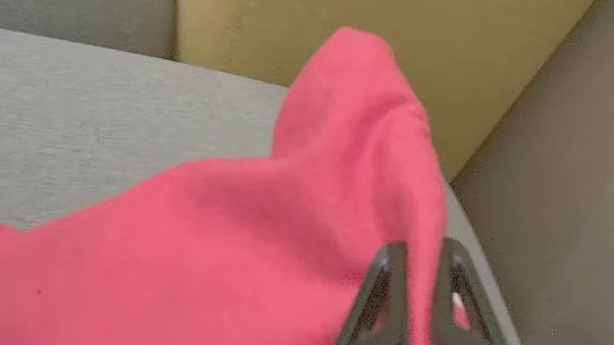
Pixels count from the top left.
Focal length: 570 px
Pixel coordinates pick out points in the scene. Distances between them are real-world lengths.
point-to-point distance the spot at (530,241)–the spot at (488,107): 0.134m
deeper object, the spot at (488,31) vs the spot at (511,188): the spot at (511,188)
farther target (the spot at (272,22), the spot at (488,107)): the spot at (488,107)
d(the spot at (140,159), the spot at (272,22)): 0.178m
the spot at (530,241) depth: 0.510m
